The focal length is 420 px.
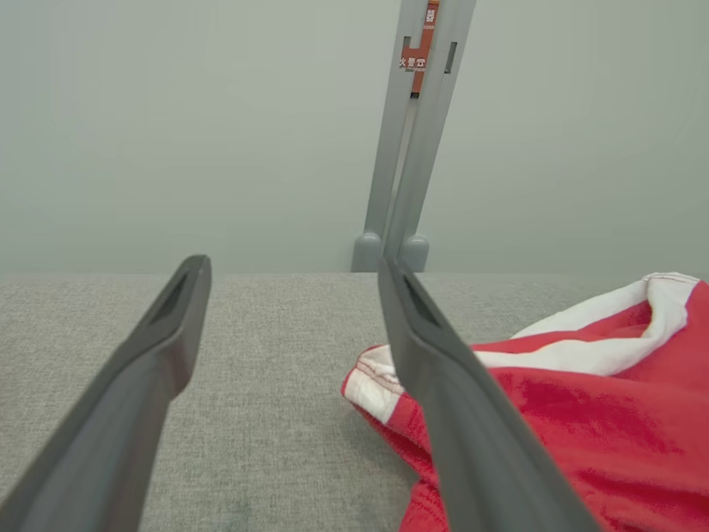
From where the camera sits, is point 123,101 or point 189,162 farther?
point 189,162

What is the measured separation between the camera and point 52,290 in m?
0.248

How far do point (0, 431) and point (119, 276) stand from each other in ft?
0.435

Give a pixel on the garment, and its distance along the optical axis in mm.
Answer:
[589, 434], 167 mm

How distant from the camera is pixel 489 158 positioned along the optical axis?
1.917 feet

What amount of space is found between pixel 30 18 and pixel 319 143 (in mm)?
353

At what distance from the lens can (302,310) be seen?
26.8 cm

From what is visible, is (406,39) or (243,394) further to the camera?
(406,39)

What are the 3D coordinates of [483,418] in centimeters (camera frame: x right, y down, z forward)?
(2.0, 2.3, 7.0)

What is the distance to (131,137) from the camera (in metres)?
0.472

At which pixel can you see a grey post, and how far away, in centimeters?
(424, 114), 53.4 centimeters

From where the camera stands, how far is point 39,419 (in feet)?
0.557

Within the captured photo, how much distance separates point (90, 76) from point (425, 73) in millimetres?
391

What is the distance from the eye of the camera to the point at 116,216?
20.59 inches

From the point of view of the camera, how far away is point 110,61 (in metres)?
0.421

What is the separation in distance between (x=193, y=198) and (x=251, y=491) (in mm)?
446

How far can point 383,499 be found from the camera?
0.173m

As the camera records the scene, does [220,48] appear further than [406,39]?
No

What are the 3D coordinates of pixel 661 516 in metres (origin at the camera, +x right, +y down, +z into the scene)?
(0.087, 0.072, 0.134)
